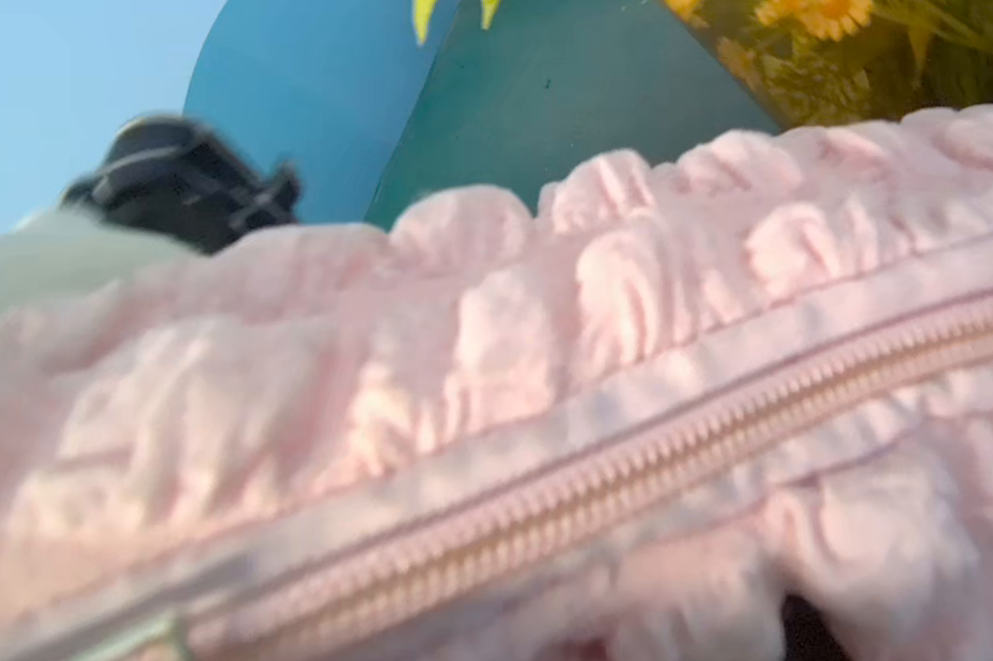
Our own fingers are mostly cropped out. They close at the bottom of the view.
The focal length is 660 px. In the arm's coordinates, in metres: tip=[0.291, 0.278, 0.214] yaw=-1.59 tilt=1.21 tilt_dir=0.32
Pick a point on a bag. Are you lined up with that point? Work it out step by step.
Bag: at (308, 566)
Spot straight below the gripper: (580, 628)
Gap right in the picture ≈ 0.007 m, ignoring height (the point only appears left of the landing spot because of the viewpoint)
Gap up in the picture ≈ 0.000 m
Picture right, in the arm's axes = (cos(yaw), sin(yaw)) = (cos(-1.59), sin(-1.59)) = (-0.019, -1.000)
Picture up, in the arm's axes = (-sin(yaw), cos(yaw)) = (1.000, -0.019)
Move = gap right · picture right + gap up · picture up = 0.007 · (-0.019, -1.000) + 0.000 · (1.000, -0.019) = (0.000, -0.007) m
Goal = tip + move = (0.291, 0.278) + (0.000, -0.007) = (0.291, 0.271) m
Distance to move = √(0.000² + (-0.007)²) = 0.007 m
Lined up (within 0.02 m)? 0.007 < 0.02, so yes
